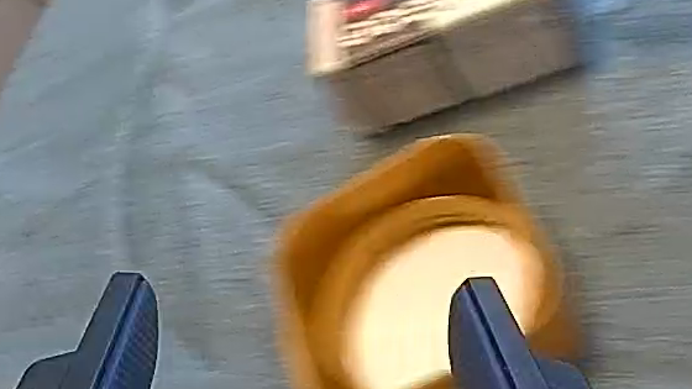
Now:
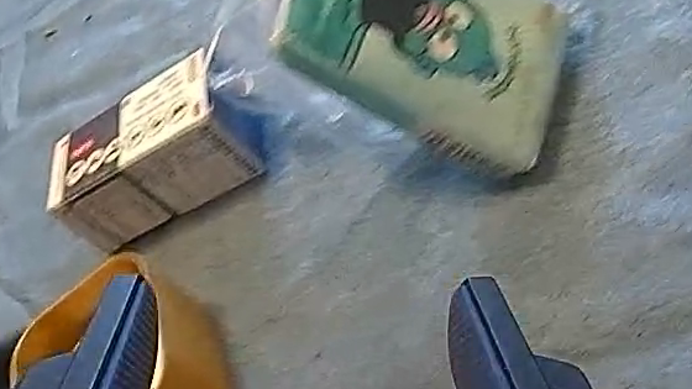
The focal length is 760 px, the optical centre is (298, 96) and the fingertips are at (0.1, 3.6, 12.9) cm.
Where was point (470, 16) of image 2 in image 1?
out of view
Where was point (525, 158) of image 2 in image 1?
out of view
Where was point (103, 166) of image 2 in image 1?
[401, 27]
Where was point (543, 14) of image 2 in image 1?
out of view
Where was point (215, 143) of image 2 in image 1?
[551, 18]
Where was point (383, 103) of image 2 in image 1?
out of view
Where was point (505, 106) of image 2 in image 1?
out of view
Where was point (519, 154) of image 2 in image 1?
out of view
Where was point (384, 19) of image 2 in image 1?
out of view
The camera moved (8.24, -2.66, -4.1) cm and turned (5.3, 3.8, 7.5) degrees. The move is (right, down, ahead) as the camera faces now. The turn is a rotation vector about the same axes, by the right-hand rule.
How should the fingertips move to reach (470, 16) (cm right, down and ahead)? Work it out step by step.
In image 1: out of view, so can't triangulate
Depth by eye ≈ 19.5 cm
Right of the camera = (x − centre x) × depth ÷ focal length = (470 − 298) × 19.5 ÷ 760 = 4.4 cm
Down from the camera = (y − centre y) × depth ÷ focal length = (16 − 96) × 19.5 ÷ 760 = -2.1 cm
From the fingertips = (right, down, depth) − fingertips = (4.4, -2.1, 19.5) − (0.1, 3.6, 12.9) = (4.3, -5.7, 6.6) cm
Between the fingers? no
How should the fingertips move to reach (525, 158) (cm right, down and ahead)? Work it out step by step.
In image 1: out of view, so can't triangulate
Depth by eye ≈ 19.1 cm
Right of the camera ≈ 5.9 cm
Down from the camera ≈ 1.6 cm
From the fingertips = (right, down, depth) − fingertips = (5.9, 1.6, 19.1) − (0.1, 3.6, 12.9) = (5.8, -2.0, 6.2) cm
Between the fingers? no
